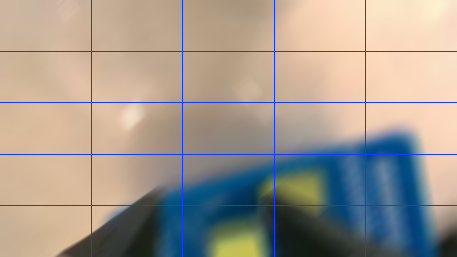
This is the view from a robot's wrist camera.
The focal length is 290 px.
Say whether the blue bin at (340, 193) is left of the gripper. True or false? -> false
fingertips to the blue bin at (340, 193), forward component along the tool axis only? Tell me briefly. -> Approximately 0.079 m.
